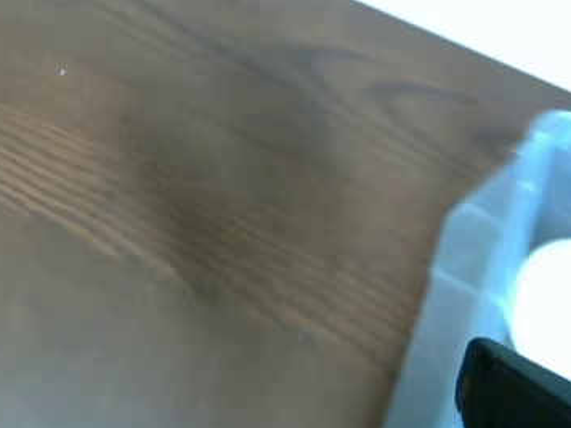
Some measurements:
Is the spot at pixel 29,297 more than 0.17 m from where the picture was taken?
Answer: Yes.
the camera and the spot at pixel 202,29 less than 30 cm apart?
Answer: No.
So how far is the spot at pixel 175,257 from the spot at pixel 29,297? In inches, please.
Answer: Roughly 4.5 in.
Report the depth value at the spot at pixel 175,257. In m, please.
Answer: Roughly 0.408 m.
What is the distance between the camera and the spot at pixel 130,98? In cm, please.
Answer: Roughly 44.2 cm.
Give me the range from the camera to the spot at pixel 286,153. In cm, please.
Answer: Roughly 46.7 cm.
